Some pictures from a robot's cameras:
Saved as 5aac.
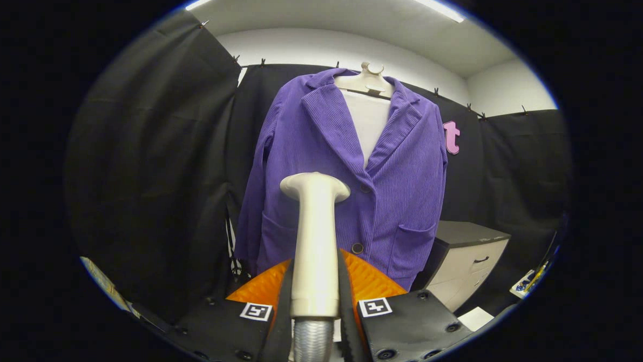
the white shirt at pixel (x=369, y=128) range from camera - 34.4 cm
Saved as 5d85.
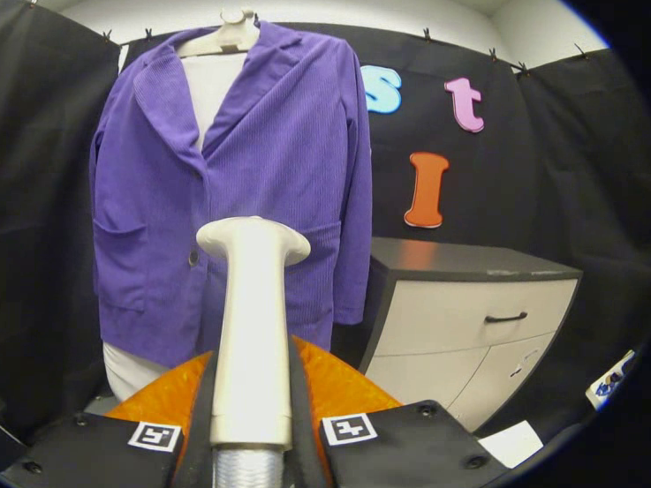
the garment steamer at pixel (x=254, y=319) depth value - 11.9 cm
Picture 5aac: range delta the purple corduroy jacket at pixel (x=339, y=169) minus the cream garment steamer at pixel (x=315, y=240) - 19.8 cm
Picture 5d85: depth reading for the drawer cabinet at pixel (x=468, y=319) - 47.3 cm
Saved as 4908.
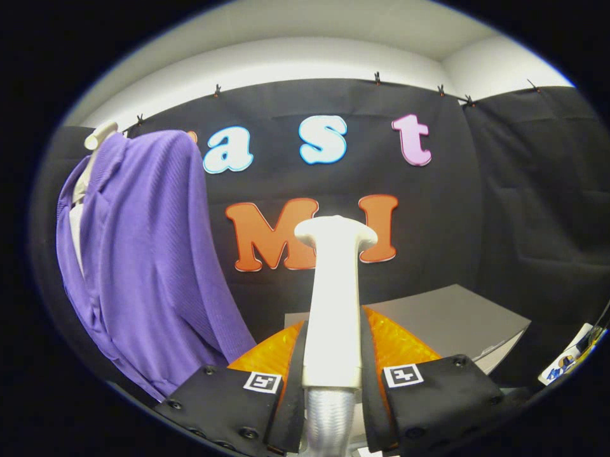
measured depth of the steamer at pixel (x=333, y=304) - 11.5 cm
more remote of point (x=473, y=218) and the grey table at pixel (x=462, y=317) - point (x=473, y=218)
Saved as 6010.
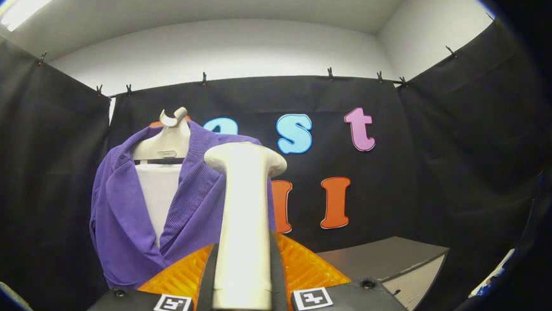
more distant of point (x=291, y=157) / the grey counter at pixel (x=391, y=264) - point (x=291, y=157)
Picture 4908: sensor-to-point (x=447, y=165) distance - 77.6 cm
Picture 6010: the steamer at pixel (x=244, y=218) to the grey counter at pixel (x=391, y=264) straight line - 66.8 cm
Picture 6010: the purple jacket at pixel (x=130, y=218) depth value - 33.7 cm
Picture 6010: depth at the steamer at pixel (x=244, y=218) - 12.0 cm
